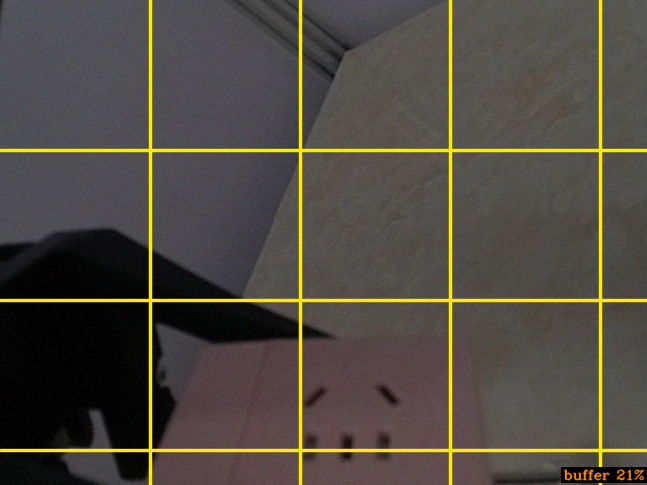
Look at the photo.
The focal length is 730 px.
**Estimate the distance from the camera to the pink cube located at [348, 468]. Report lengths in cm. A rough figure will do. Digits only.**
12

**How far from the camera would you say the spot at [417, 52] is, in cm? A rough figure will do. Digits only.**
66

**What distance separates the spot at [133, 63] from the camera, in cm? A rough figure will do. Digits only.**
70

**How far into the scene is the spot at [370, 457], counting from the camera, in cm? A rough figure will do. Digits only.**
12

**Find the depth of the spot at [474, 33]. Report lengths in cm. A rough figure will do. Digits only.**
60

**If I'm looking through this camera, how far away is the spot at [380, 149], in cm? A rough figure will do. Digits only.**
62

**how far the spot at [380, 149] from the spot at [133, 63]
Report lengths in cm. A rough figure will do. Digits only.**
27

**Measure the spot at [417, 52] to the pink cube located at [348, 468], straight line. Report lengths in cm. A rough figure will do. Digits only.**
59

